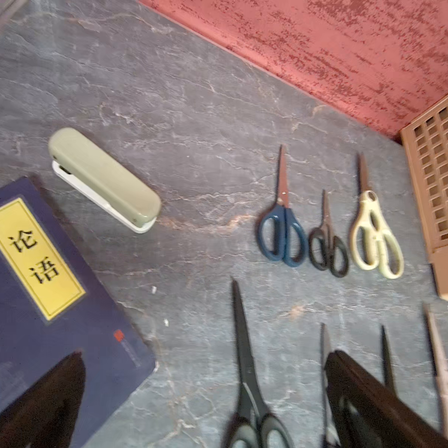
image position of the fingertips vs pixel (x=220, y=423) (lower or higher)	higher
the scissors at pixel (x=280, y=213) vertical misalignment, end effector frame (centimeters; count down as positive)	+4.1
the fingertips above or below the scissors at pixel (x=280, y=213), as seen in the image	below
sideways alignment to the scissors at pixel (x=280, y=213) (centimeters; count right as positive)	+9.2
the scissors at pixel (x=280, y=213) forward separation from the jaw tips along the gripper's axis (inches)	8.4
